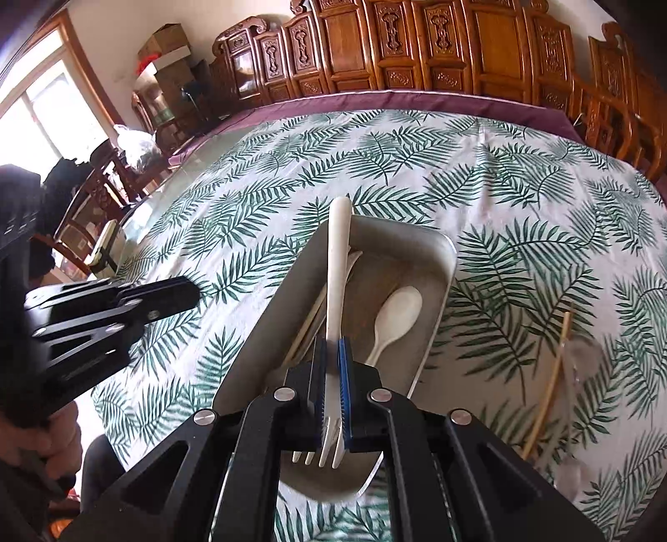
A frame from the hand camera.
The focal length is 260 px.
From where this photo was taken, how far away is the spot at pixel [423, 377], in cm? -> It's roughly 18.2 centimetres from the lens.
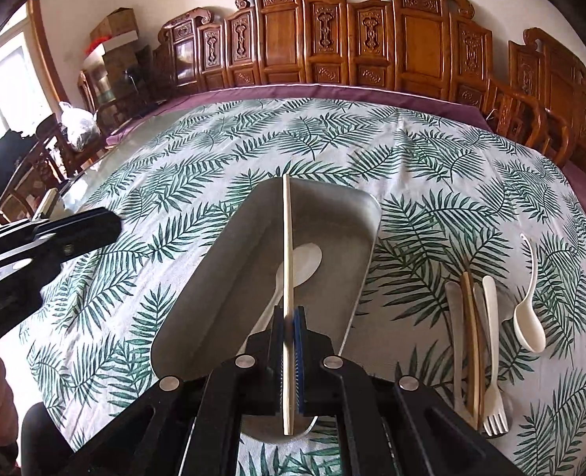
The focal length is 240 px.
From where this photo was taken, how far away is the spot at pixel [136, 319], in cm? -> It's roughly 21.1 centimetres from the lens.
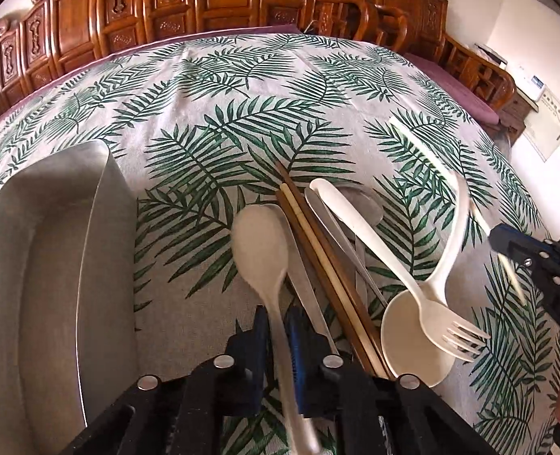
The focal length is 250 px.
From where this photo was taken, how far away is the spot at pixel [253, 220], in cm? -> It's roughly 15.3 centimetres from the lens.
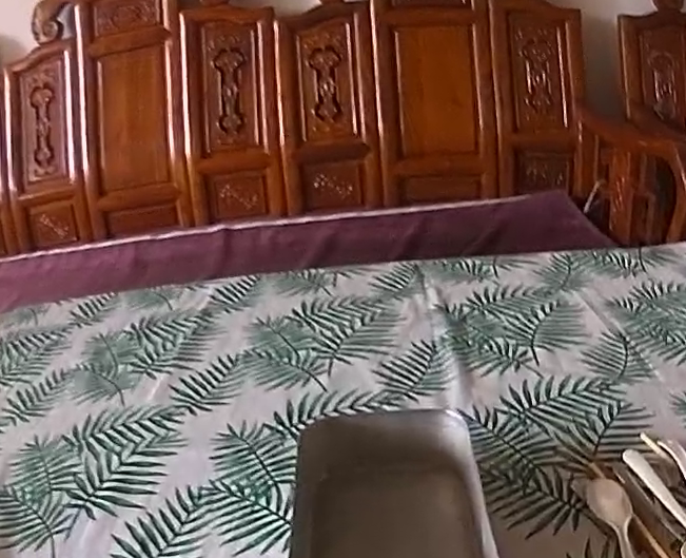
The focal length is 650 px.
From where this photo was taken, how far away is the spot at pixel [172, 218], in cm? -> It's roughly 150.8 centimetres from the lens.
